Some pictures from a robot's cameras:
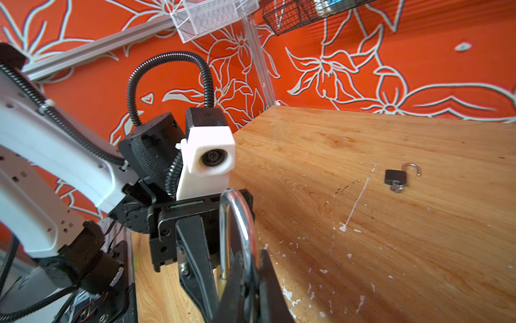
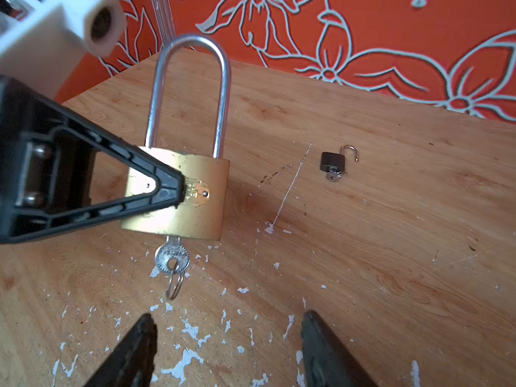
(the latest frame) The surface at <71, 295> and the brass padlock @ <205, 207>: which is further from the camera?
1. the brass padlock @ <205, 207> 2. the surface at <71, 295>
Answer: 2.
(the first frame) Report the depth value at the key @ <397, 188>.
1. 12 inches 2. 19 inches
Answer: 1.
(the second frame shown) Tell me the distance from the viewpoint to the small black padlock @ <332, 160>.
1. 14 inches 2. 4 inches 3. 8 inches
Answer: 1.
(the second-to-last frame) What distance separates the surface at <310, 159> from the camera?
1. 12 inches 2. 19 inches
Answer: 2.
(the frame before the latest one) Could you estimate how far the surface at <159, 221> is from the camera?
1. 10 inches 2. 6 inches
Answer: 2.
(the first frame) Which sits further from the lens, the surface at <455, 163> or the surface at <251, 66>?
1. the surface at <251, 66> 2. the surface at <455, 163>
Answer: 1.
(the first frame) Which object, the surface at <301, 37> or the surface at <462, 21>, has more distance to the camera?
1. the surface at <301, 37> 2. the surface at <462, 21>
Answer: 1.
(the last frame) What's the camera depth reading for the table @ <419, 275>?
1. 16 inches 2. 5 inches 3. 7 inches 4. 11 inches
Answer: 4.
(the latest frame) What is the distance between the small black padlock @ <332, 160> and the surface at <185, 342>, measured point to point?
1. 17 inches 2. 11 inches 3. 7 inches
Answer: 2.
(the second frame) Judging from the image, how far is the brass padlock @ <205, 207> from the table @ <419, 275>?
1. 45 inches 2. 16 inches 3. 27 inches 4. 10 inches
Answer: 4.
